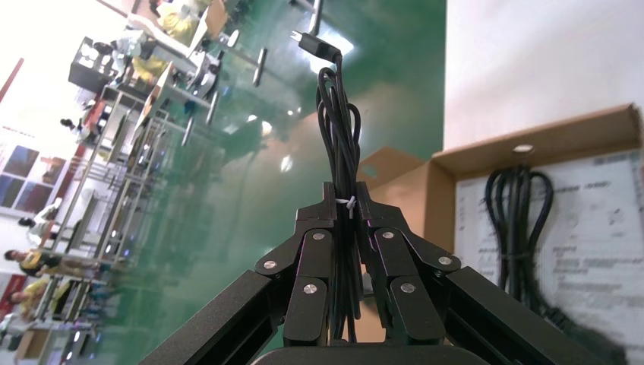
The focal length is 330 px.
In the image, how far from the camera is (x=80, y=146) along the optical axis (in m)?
4.589

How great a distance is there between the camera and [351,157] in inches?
6.25

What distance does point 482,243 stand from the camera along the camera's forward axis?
1.156 ft

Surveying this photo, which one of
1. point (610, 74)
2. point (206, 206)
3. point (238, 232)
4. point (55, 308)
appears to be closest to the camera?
point (610, 74)

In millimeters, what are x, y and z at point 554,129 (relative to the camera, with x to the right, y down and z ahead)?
(207, -51, 294)

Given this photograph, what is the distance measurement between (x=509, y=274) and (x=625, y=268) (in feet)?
0.279

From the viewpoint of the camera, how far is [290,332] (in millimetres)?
79

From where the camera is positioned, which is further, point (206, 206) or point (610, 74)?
point (206, 206)

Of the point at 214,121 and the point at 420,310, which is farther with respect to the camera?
the point at 214,121

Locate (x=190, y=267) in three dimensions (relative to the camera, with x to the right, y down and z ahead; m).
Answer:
(-1.146, 0.699, 2.860)

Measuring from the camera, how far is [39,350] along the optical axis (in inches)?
147.80

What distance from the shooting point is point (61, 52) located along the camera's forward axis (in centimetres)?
460.3

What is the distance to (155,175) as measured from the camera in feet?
15.493

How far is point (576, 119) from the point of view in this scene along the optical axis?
27.8cm

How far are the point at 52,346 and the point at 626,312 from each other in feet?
17.487

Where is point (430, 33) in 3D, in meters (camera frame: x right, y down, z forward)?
(0.529, -0.758, 1.622)

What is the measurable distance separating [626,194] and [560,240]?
0.062 meters

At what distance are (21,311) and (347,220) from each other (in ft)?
17.158

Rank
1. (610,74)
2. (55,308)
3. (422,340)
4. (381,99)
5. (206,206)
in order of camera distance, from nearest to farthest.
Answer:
(422,340)
(610,74)
(381,99)
(206,206)
(55,308)

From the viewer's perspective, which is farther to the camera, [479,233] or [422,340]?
[479,233]

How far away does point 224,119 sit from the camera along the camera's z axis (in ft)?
11.795

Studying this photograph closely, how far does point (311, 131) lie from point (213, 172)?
1.557 m

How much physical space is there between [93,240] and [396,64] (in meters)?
4.490
